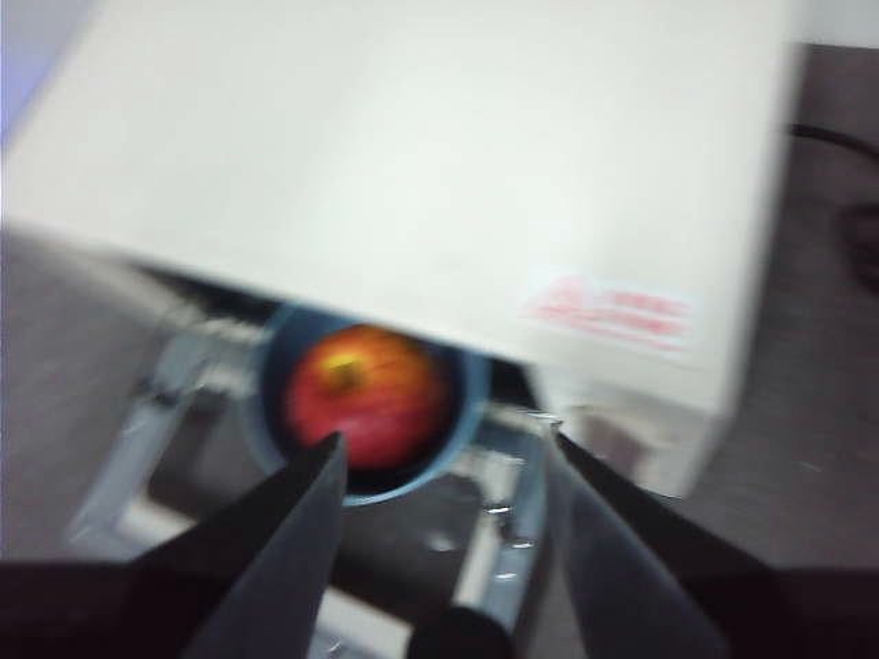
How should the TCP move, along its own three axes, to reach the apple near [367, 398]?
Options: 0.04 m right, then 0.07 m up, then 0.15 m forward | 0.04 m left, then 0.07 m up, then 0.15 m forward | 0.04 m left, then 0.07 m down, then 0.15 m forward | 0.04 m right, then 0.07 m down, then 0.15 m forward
0.04 m left, then 0.07 m down, then 0.15 m forward
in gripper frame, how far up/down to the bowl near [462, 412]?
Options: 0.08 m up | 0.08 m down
0.08 m down
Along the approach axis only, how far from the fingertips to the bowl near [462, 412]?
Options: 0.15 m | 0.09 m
0.15 m
